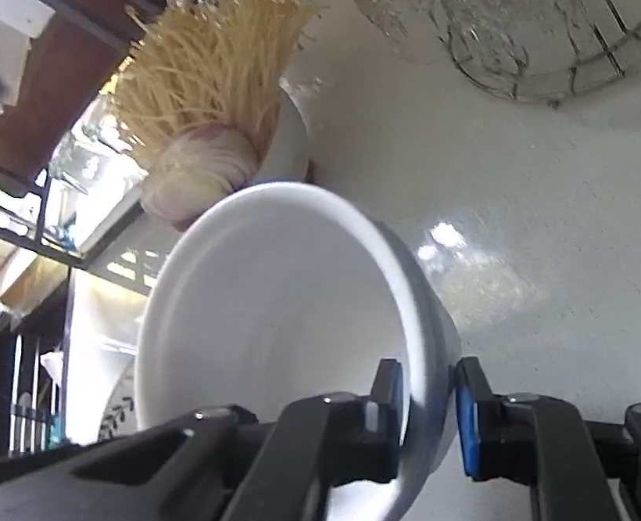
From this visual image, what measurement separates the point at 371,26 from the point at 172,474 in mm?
401

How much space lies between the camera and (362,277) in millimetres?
176

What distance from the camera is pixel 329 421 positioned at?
0.095 meters

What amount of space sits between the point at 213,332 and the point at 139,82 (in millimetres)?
245

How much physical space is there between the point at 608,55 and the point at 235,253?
21.5 cm

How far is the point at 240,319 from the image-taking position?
19.5 cm

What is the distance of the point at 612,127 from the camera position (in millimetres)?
254

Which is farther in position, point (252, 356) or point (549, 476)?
point (252, 356)

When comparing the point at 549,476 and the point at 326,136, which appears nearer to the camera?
the point at 549,476

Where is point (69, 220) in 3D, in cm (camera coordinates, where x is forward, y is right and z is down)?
(65.8, -30.9, -4.4)

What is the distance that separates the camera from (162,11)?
1.486 feet

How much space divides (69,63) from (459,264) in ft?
1.353

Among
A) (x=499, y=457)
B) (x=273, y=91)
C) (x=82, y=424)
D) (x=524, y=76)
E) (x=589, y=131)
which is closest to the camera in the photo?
(x=499, y=457)

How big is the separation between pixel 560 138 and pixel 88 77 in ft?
1.428

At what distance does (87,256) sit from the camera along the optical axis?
61.9cm

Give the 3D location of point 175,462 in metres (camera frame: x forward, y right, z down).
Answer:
(0.079, -0.022, 0.029)

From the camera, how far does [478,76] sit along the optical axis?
0.324 meters

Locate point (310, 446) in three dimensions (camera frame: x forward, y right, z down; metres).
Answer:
(0.084, -0.002, 0.028)

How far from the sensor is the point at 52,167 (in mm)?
585

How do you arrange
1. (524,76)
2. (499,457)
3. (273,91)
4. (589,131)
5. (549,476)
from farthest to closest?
(273,91) → (524,76) → (589,131) → (499,457) → (549,476)

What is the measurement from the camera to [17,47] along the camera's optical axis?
40.9 centimetres

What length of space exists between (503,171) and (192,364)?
0.190 m
